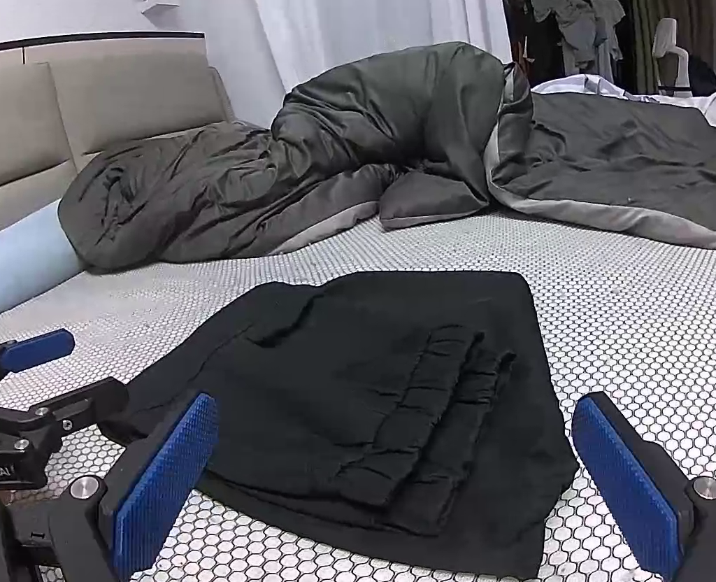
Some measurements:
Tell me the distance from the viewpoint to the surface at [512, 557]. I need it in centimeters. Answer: The depth is 15.7 centimeters.
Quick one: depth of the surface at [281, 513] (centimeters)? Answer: 21.0 centimeters, roughly.
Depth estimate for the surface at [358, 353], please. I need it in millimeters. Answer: Around 305 millimeters.
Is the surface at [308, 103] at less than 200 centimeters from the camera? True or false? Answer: true
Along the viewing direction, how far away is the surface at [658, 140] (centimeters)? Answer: I'd say 69.2 centimeters.
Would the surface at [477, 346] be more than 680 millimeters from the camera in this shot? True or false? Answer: false
